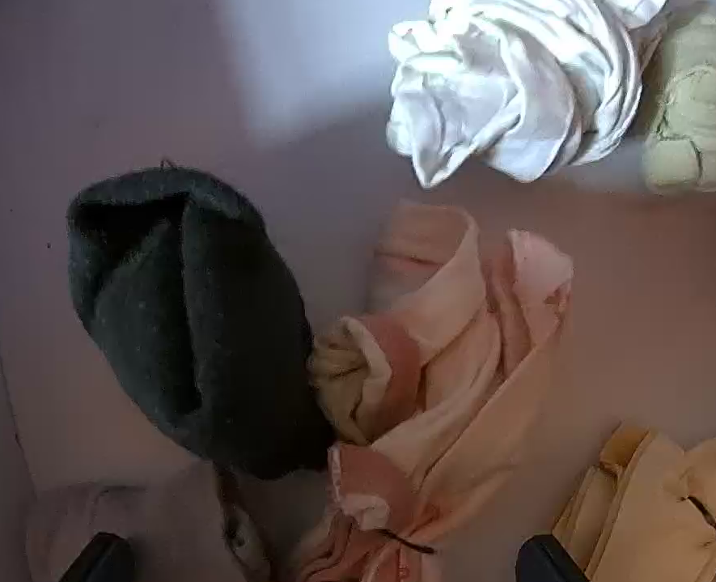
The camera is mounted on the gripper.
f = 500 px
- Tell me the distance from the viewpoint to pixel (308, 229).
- 223 mm.
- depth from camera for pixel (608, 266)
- 237 mm.
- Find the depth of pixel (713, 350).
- 237 mm.
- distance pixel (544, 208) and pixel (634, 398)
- 109 mm.
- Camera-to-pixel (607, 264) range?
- 237 mm.
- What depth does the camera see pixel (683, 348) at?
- 236 mm.
